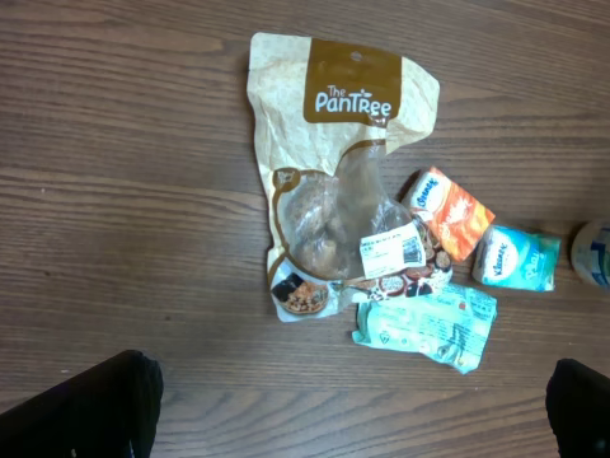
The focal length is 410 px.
If horizontal pixel positions are counted from the image's left edge, is the light-green packet at x=433, y=325's value larger or smaller than the gripper's?
[A] larger
[B] smaller
-> A
From the camera's view, if a tape measure were pulled out from the orange packet at x=442, y=204 to reach the gripper, which way would it extend, right or left?
[A] left
[B] right
-> A
In a left-to-right scan of the image, is the light-green packet at x=433, y=325 met before or after the midpoint?
[A] before
[B] after
-> B
Would you agree or disagree that, from the camera's view, the orange packet at x=442, y=204 is not on the gripper's left?
[A] disagree
[B] agree
-> B
In a Cartesian frame with y pointing up over the image, would subtracting the y of the orange packet at x=442, y=204 from the y of the light-green packet at x=433, y=325 give a positive or negative number?
[A] positive
[B] negative
-> B
